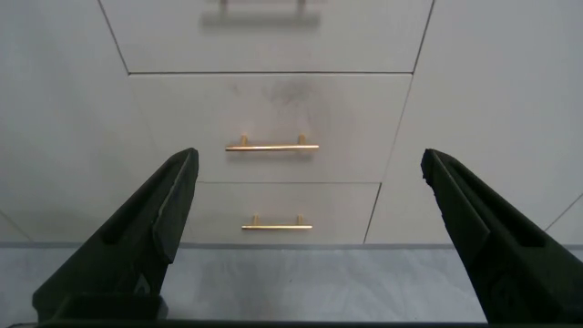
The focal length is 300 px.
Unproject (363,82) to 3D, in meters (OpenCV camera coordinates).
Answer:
(0.101, -0.110, 0.407)

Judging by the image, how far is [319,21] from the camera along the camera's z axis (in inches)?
13.70

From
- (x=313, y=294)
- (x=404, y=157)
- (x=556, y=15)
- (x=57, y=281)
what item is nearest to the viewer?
(x=57, y=281)

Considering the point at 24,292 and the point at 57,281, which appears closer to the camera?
the point at 57,281

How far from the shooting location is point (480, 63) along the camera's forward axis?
383 millimetres

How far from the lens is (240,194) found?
595 mm

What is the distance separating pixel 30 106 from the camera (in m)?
0.446

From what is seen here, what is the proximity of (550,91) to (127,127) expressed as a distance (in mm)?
627

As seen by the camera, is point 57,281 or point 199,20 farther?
point 199,20

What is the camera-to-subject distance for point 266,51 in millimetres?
376

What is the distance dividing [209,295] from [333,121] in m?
0.531

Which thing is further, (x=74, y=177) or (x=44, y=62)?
(x=74, y=177)

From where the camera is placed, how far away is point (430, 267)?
28.93 inches

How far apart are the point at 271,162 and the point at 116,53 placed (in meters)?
0.278

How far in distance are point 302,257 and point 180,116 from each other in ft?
1.618

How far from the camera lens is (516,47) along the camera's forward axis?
1.204 ft

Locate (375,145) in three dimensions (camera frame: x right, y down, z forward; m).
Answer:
(0.144, -0.029, 0.495)

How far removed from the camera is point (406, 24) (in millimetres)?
348

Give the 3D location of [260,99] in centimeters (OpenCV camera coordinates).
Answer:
(-4.2, -9.1, 43.0)

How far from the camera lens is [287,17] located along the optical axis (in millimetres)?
345

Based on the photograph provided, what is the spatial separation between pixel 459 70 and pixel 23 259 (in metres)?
1.096

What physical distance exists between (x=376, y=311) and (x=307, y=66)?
571 millimetres

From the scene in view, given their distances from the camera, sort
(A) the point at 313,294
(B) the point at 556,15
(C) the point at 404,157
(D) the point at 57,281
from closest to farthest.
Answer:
(D) the point at 57,281
(B) the point at 556,15
(C) the point at 404,157
(A) the point at 313,294
